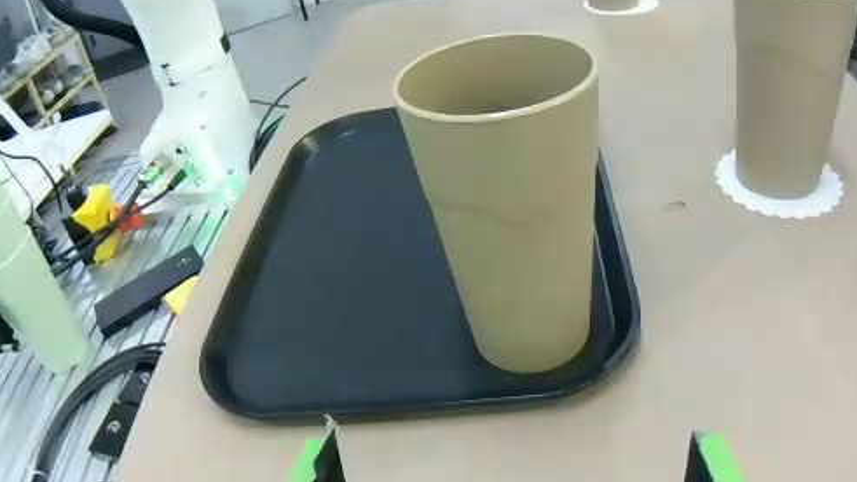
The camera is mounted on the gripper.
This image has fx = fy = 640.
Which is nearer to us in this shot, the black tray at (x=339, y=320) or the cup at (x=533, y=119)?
The nearer one is the cup.
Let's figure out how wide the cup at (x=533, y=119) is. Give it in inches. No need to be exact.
About 3 in across.
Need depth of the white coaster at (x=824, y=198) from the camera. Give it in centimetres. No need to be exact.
Its depth is about 41 cm.
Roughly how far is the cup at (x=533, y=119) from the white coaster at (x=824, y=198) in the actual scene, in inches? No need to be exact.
Looks like 11 in.
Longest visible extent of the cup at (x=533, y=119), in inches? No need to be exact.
Best guess, 7 in.
